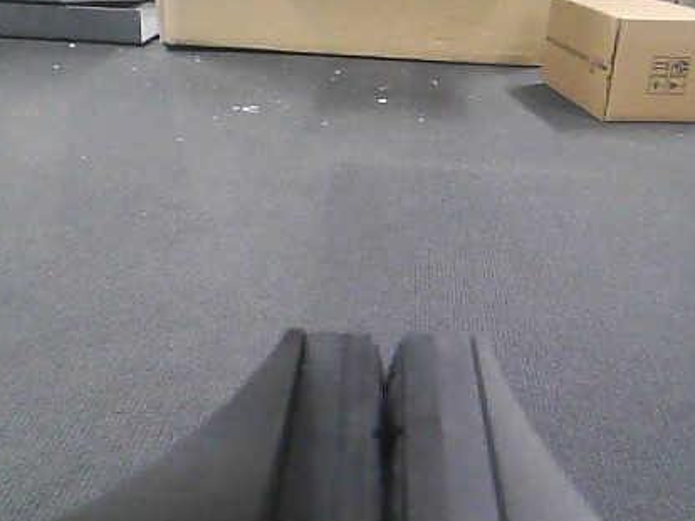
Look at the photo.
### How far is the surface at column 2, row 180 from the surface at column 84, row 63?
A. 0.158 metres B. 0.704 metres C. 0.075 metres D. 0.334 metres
D

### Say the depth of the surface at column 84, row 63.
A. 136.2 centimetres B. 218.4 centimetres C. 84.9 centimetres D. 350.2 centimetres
C

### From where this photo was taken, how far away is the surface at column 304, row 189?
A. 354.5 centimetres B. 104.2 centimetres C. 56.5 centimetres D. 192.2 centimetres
C

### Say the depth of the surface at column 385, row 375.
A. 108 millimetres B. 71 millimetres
A

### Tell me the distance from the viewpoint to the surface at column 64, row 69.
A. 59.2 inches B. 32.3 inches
B

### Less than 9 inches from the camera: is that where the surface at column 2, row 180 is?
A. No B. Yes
A

